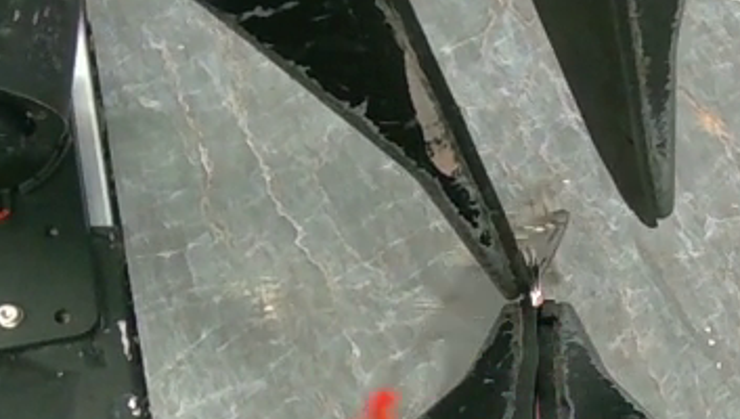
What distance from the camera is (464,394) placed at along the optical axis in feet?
0.336

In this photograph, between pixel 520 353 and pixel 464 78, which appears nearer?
pixel 520 353

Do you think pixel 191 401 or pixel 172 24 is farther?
pixel 172 24

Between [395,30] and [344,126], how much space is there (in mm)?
388

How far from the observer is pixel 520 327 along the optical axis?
5.03 inches

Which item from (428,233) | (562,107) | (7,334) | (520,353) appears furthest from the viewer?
(562,107)

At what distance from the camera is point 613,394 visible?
3.90 inches

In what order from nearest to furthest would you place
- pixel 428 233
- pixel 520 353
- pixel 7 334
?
pixel 520 353
pixel 7 334
pixel 428 233

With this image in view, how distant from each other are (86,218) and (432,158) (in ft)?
1.184

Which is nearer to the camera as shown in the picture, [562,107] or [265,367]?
[265,367]

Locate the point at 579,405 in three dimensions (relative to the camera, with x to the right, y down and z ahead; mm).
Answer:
(23, 21, 95)

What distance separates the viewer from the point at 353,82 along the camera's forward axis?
10.7cm

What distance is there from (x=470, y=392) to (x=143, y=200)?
1.255 ft

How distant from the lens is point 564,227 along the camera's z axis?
0.482 m

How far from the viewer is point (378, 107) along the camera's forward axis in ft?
0.363

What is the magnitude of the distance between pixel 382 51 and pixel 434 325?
0.370 metres

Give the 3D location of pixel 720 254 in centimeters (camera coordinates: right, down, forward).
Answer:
(20.2, 2.6, 49.9)

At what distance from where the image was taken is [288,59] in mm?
101

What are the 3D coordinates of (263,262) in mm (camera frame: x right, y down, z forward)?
(-50, 26, 463)

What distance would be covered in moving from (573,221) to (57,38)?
27.1 centimetres

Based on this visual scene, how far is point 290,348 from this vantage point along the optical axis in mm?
453

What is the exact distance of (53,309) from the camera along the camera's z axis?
1.424ft

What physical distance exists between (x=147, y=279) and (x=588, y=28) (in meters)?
0.361
